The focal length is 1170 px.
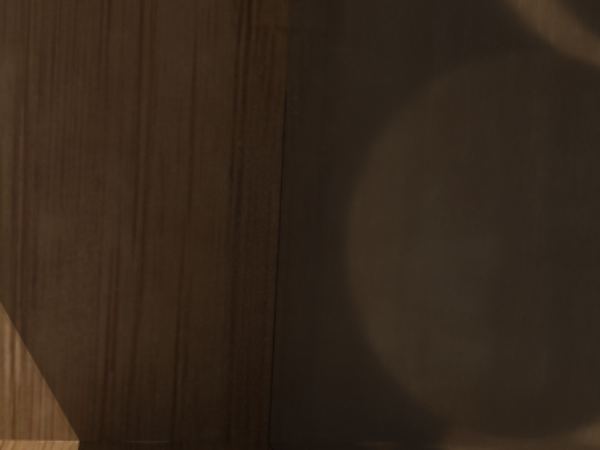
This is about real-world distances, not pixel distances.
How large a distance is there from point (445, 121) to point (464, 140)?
0.02 m

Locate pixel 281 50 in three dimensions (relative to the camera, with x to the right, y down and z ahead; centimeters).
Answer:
(-1, -9, 63)

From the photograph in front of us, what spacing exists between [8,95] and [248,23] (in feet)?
0.43

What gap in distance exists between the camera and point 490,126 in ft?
0.90

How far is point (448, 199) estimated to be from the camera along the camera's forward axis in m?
0.31

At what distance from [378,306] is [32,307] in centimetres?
28

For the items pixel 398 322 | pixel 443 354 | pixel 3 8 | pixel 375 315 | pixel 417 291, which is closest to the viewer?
pixel 443 354

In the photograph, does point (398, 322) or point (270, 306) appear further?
point (270, 306)

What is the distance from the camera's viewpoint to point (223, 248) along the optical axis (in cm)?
63

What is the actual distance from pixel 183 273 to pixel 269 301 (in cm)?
5

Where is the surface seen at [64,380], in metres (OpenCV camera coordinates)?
(-0.12, 0.08, 0.62)

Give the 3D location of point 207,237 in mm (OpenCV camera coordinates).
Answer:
(-49, 7, 624)

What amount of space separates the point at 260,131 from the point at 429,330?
0.32m

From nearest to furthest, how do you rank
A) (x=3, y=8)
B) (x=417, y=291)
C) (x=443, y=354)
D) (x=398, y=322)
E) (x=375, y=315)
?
(x=443, y=354) < (x=417, y=291) < (x=398, y=322) < (x=375, y=315) < (x=3, y=8)

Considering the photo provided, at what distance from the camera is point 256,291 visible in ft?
2.07

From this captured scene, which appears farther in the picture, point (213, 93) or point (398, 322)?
point (213, 93)

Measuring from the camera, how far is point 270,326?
0.63 meters

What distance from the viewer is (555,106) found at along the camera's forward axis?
0.77ft

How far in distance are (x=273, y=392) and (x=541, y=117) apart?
40 centimetres

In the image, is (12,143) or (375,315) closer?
(375,315)

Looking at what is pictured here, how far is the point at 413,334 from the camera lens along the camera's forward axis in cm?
34

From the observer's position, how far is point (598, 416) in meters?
0.21

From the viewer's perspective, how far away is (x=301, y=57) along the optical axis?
578mm
